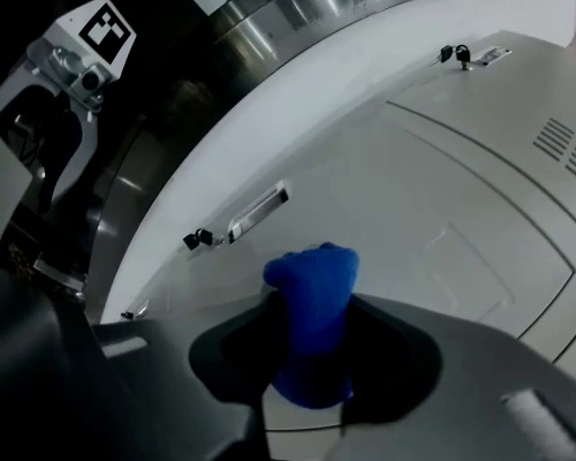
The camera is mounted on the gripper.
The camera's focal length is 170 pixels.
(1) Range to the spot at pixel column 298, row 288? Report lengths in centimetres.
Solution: About 8.4 centimeters.
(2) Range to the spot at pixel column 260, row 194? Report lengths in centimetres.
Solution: About 24.1 centimeters.
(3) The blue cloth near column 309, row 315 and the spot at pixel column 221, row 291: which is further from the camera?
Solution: The spot at pixel column 221, row 291.
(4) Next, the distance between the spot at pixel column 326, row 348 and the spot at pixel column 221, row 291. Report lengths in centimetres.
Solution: About 16.3 centimeters.
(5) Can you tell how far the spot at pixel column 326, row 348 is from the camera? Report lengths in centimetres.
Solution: About 7.8 centimeters.
